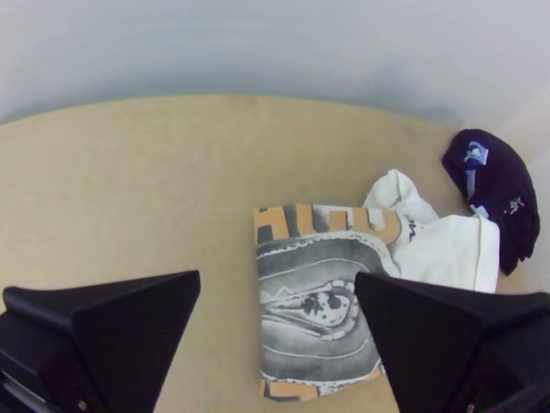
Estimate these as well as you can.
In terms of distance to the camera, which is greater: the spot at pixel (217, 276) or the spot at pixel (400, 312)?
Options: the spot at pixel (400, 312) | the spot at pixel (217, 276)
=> the spot at pixel (217, 276)
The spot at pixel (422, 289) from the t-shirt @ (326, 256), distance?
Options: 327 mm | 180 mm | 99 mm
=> 180 mm
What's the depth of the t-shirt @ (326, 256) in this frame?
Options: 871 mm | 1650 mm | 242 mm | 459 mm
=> 242 mm
